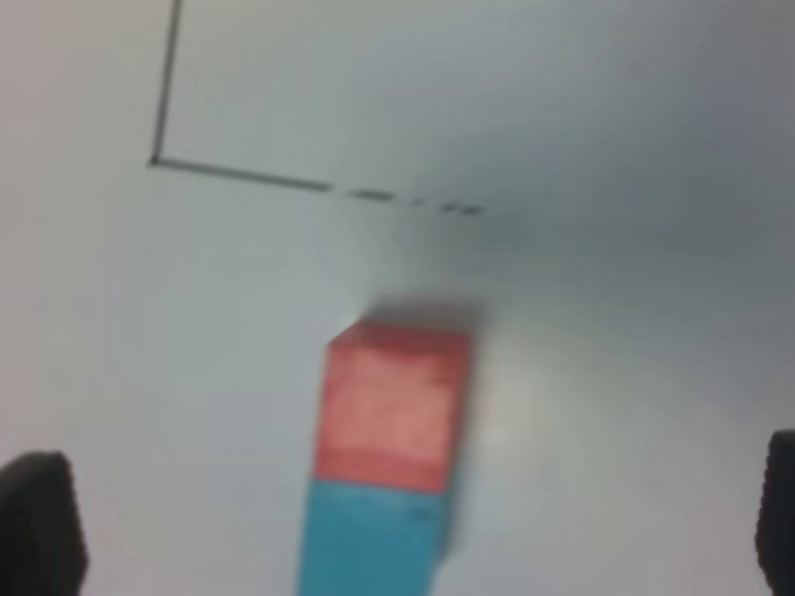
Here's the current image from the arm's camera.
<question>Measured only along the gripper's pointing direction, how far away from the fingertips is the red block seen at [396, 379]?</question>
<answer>4.1 inches more.</answer>
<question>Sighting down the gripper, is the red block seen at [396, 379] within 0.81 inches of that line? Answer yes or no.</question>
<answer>No.</answer>
